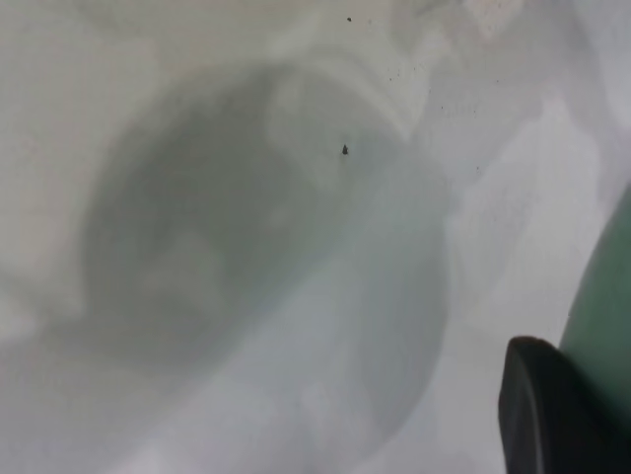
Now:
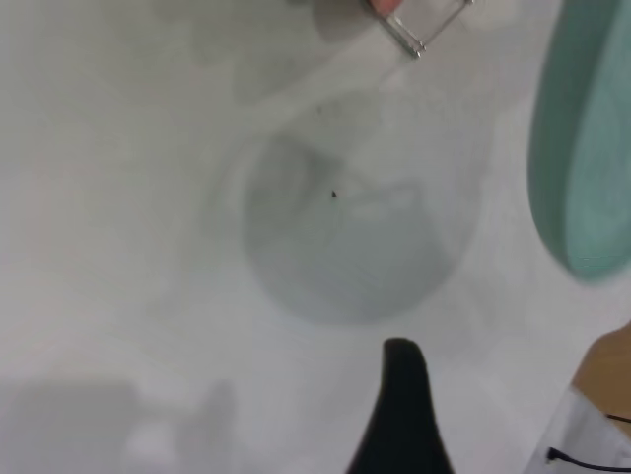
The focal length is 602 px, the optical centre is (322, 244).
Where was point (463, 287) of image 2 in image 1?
[458, 309]
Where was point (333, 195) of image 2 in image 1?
[344, 151]
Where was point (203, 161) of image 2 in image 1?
[184, 39]
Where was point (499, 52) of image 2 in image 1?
[537, 28]
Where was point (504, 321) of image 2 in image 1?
[487, 358]
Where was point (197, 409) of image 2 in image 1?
[98, 453]
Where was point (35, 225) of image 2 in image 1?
out of view
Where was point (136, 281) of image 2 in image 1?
[33, 215]
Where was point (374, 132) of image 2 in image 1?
[405, 78]
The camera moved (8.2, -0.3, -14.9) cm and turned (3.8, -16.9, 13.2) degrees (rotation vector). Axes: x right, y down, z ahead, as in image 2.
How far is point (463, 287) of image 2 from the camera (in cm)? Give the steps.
Same point in image 1: (458, 309)
Lens distortion: small
Corrected for the turn = (458, 309) rotated by (-3.8, 16.9, -13.2) degrees = (683, 301)
Shift in x = 683 − 463 = 220 px
Pixels from centre = 683 − 322 = 361 px
Depth = (focal length × move right − pixels from centre × move ahead) ÷ shift = (602 × 8.2 − 361 × (-14.9)) ÷ 220 = (4936.4 − (-5378.9)) ÷ 220 = 10315.3 ÷ 220 = 46.9 cm
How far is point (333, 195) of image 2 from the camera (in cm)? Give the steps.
Same point in image 1: (344, 151)
Lens distortion: small
Corrected for the turn = (344, 151) rotated by (-3.8, 16.9, -13.2) degrees = (508, 164)
Shift in x = 508 − 333 = 175 px
Pixels from centre = 508 − 322 = 186 px
Depth = (focal length × move right − pixels from centre × move ahead) ÷ shift = (602 × 8.2 − 186 × (-14.9)) ÷ 175 = (4936.4 − (-2771.4)) ÷ 175 = 7707.8 ÷ 175 = 44.0 cm
